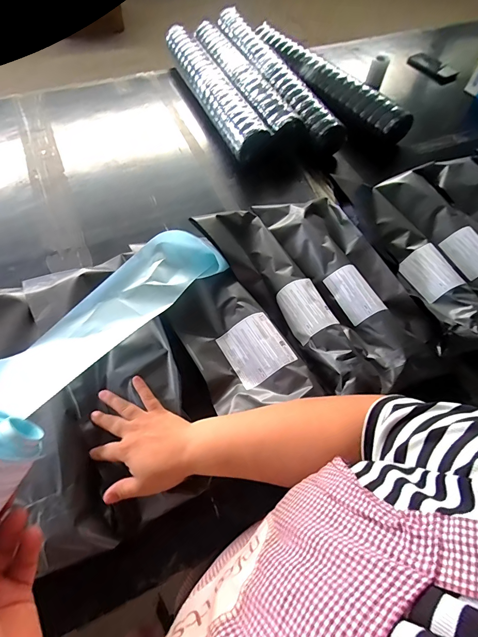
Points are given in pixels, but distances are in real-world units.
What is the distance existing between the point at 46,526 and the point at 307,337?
1.394 feet

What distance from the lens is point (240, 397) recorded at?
50.5cm

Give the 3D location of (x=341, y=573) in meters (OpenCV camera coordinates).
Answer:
(0.062, 0.154, 0.205)

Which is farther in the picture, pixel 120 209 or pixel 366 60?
pixel 366 60

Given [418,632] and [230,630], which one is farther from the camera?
[230,630]

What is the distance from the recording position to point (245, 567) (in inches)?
10.22

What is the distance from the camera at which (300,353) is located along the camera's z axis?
0.578m

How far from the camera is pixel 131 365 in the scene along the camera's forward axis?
50.7cm

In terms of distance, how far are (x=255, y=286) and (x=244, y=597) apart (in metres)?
0.444

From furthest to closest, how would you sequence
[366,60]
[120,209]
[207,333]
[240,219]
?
1. [366,60]
2. [120,209]
3. [240,219]
4. [207,333]

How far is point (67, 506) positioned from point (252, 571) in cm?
26.3

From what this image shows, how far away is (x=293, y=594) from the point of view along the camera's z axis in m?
0.212

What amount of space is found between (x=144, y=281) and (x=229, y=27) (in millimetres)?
1012

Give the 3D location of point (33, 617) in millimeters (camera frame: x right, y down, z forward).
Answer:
(-156, 227, 257)

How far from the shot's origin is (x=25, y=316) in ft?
1.674

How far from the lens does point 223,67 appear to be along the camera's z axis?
0.975m

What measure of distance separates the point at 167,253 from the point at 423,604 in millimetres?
513

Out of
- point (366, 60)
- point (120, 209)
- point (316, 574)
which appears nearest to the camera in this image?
point (316, 574)

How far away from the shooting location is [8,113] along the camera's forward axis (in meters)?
0.914

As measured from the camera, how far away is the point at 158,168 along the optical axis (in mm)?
821

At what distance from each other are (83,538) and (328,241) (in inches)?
22.76

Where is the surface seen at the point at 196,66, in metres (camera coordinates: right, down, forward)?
(-0.121, -0.717, 0.965)

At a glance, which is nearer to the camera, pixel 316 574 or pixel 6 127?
pixel 316 574
